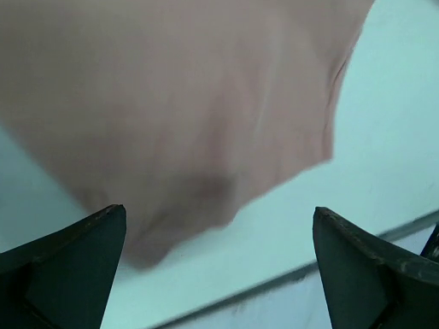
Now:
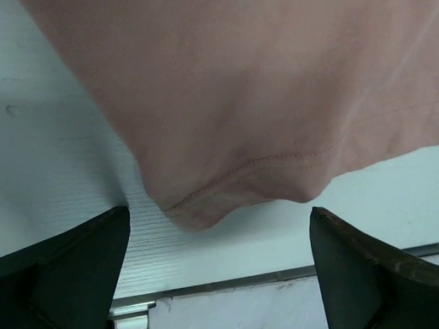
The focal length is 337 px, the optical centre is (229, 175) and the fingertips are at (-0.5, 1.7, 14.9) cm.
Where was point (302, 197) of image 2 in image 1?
[221, 225]
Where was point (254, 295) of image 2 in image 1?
[214, 322]
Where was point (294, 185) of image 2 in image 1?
[213, 216]
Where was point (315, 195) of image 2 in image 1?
[228, 224]
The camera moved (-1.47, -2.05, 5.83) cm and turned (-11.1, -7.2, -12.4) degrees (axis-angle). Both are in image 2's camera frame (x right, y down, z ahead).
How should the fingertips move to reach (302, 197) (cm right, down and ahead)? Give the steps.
Same point in image 1: (221, 225)
Lens distortion: small
Without the rotation = (221, 225) rotated by (11.1, 7.2, 12.4) degrees = (260, 162)
Parallax in x = 260 − 302 = -42 px
Pixels from centre = 260 − 229 = 31 px
Depth = (focal length × move right − pixels from centre × move ahead) ÷ parallax = (337 × (-1.47) − 31 × 5.83) ÷ (-42) = (-495.39 − 180.73) ÷ (-42) = -676.12 ÷ (-42) = 16.1 cm
Right of the camera = (x − centre x) × depth ÷ focal length = (302 − 229) × 16.1 ÷ 337 = 3.5 cm
Down from the camera = (y − centre y) × depth ÷ focal length = (197 − 175) × 16.1 ÷ 337 = 1.1 cm
Offset = (right, down, depth) − fingertips = (3.5, 1.1, 16.1) − (-0.5, 1.7, 14.9) = (4.0, -0.6, 1.2) cm
Is that point where the fingertips would close? maybe
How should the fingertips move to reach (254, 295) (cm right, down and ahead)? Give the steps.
Same point in image 1: (214, 322)
Lens distortion: small
Without the rotation = (214, 322) rotated by (11.1, 7.2, 12.4) degrees = (233, 248)
Parallax in y = 248 − 295 = -47 px
Pixels from centre = 248 − 175 = 73 px
Depth = (focal length × move down − pixels from centre × move ahead) ÷ parallax = (337 × (-2.05) − 73 × 5.83) ÷ (-47) = (-690.85 − 425.59) ÷ (-47) = -1116.44 ÷ (-47) = 23.8 cm
Right of the camera = (x − centre x) × depth ÷ focal length = (254 − 229) × 23.8 ÷ 337 = 1.8 cm
Down from the camera = (y − centre y) × depth ÷ focal length = (295 − 175) × 23.8 ÷ 337 = 8.5 cm
Offset = (right, down, depth) − fingertips = (1.8, 8.5, 23.8) − (-0.5, 1.7, 14.9) = (2.3, 6.8, 8.9) cm
Is that point where the fingertips would close? no
